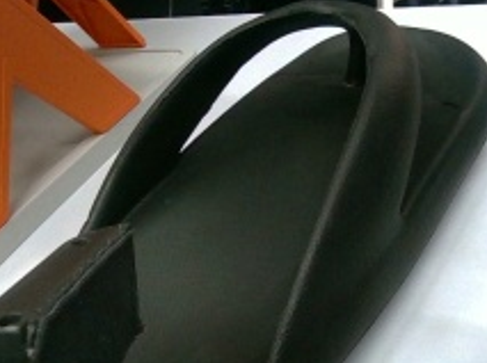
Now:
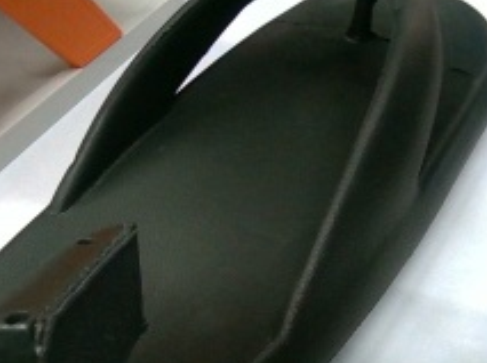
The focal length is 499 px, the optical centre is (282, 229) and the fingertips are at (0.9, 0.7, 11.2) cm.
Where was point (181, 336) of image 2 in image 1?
out of view
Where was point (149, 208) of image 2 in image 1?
[156, 255]
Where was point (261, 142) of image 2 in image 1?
[260, 188]
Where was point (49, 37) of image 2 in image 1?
[73, 109]
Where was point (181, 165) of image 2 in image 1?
[186, 215]
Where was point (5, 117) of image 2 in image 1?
[37, 183]
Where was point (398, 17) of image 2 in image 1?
[373, 62]
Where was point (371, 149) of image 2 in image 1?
[347, 187]
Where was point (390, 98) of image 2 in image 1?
[362, 138]
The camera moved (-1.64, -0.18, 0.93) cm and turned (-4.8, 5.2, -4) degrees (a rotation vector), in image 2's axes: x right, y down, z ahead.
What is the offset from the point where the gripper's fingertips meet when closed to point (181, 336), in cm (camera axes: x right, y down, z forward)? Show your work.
Match in image 1: out of view, so can't triangulate
Depth ≈ 12.2 cm
Right of the camera = (x - centre x) × depth / focal length = (181 - 282) × 12.2 / 499 = -2.5 cm
Down from the camera = (y - centre y) × depth / focal length = (336 - 229) × 12.2 / 499 = 2.6 cm
Offset = (right, down, depth) - fingertips = (-2.5, 2.6, 12.2) - (0.9, 0.7, 11.2) = (-3.4, 1.9, 1.0) cm
If I closed now, would that point be between the fingertips? no
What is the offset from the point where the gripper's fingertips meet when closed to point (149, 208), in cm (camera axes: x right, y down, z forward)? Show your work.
Match in image 1: (156, 255)
Lens distortion: small
With the camera's turn undone = (156, 255) rotated by (4.8, -5.2, 4) degrees = (106, 203)
Parallax in x = 106 - 149 = -43 px
Pixels from centre = 106 - 282 = -176 px
Depth = (focal length × move right - pixels from centre × move ahead) / parallax = (499 × (-1.64) - (-176) × 0.93) / (-43) = (-818.36 - (-163.68)) / (-43) = -654.68 / (-43) = 15.2 cm
Right of the camera = (x - centre x) × depth / focal length = (149 - 282) × 15.2 / 499 = -4.1 cm
Down from the camera = (y - centre y) × depth / focal length = (208 - 229) × 15.2 / 499 = -0.6 cm
Offset = (right, down, depth) - fingertips = (-4.1, -0.6, 15.2) - (0.9, 0.7, 11.2) = (-5.0, -1.3, 4.0) cm
If I closed now, would that point be between the fingertips? no
